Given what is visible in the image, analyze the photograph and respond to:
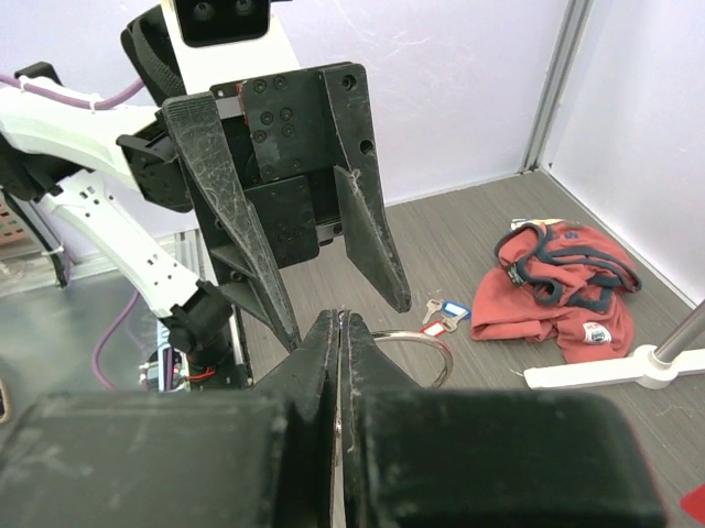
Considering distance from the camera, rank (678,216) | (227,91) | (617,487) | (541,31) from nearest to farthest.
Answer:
(617,487)
(227,91)
(678,216)
(541,31)

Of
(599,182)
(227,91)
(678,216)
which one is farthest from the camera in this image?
(599,182)

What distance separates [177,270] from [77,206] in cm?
13.3

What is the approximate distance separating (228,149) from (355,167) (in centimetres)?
5.8

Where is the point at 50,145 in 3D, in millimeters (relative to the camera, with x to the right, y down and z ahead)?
(-275, -114, 396)

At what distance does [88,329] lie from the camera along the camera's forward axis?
2.364 feet

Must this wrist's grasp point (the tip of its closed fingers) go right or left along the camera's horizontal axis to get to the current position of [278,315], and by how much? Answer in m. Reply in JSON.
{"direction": "left", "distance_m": 0.026}

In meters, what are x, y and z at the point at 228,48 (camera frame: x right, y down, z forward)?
(-0.056, -0.105, 0.205)

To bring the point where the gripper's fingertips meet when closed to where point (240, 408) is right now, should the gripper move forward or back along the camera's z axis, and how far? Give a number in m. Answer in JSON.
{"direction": "back", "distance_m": 0.116}

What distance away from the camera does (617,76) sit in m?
0.750

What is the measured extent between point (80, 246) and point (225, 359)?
404 millimetres

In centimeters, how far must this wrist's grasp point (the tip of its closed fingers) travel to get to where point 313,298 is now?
60.2

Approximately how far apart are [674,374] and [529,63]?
0.609 metres

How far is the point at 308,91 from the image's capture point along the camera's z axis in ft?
0.684

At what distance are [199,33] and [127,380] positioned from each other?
59.7 cm

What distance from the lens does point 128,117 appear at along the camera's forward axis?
35.4 centimetres

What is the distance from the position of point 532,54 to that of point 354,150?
80.0 centimetres

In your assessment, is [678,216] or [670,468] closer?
[670,468]

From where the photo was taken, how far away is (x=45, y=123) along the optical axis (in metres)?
0.377

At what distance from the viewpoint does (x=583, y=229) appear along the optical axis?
29.11 inches

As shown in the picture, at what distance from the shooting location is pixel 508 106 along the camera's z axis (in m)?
0.895

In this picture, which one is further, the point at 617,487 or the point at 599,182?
the point at 599,182

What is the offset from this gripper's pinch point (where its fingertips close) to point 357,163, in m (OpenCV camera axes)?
(0.007, -0.068, 0.055)

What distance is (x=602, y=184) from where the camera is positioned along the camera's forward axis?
84.3cm

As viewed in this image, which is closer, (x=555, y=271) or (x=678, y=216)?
(x=555, y=271)

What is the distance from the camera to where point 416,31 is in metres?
0.732

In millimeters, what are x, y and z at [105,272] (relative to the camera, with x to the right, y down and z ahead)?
(-456, 6, 812)
